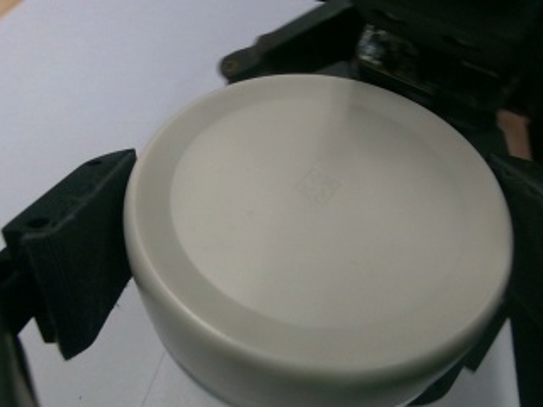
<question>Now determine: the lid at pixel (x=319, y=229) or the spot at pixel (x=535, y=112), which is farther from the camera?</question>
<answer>spot at pixel (x=535, y=112)</answer>
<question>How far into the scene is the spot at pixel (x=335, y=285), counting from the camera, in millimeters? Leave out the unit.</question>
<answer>67</answer>
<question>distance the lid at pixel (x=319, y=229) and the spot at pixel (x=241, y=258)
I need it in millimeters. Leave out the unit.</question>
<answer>17</answer>
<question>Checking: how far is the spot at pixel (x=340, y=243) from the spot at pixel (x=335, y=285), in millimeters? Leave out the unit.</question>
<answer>9</answer>
